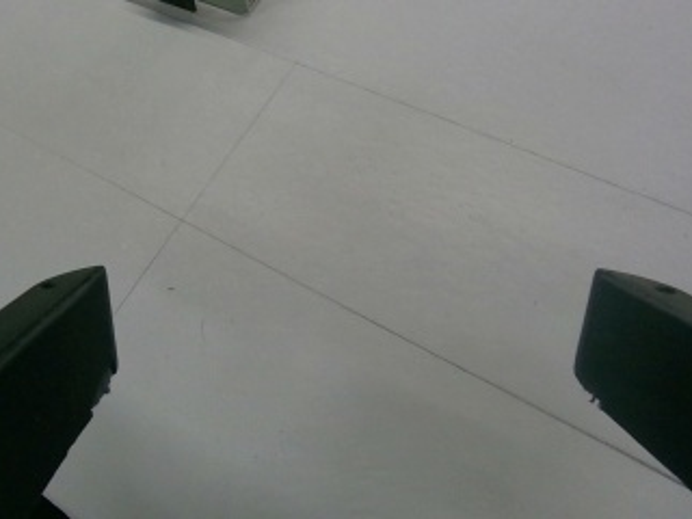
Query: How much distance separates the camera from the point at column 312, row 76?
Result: 21.5 cm.
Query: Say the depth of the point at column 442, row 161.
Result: 19.8 cm.
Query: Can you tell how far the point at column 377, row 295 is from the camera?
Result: 17.7 cm.
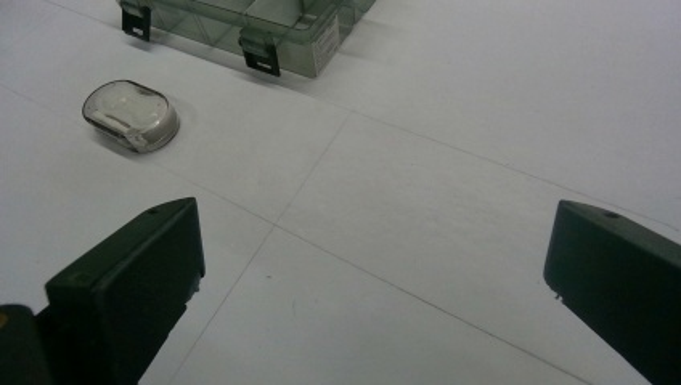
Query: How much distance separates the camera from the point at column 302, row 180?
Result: 21.0 cm.
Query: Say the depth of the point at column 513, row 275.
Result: 17.5 cm.
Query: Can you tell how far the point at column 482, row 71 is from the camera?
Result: 24.2 cm.
